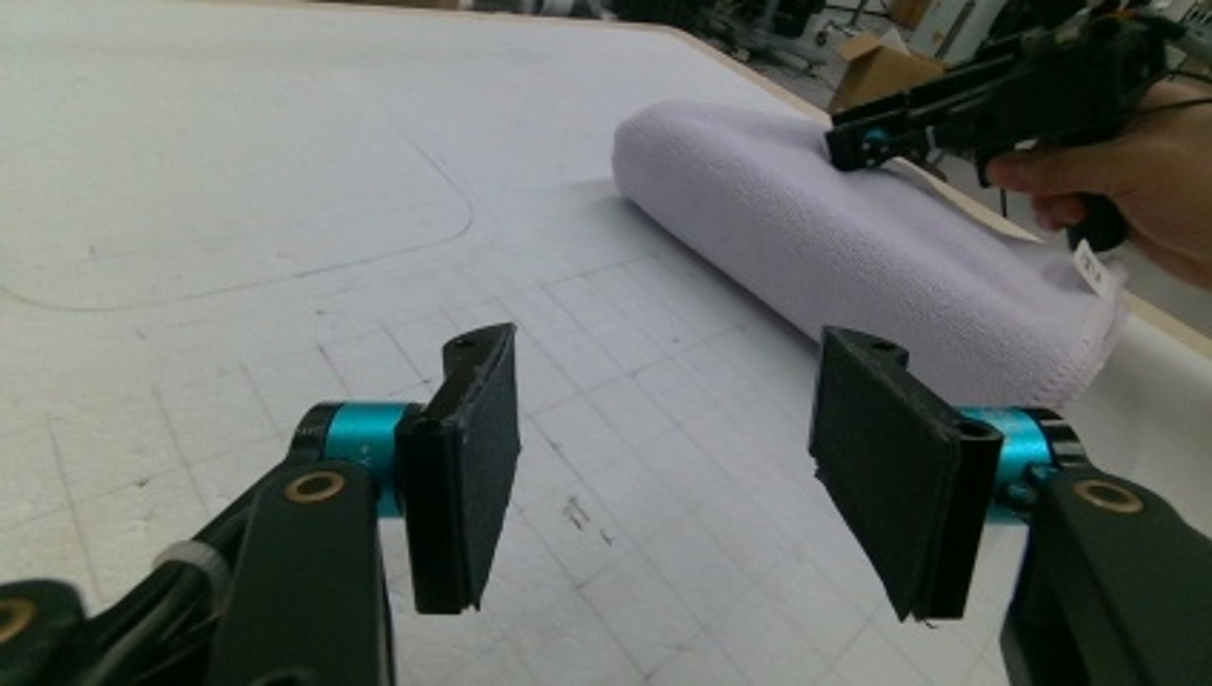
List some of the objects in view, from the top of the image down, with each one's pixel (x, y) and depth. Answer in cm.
1. cardboard box: [876, 70], 248.4 cm
2. rolled lavender towel: [981, 315], 19.8 cm

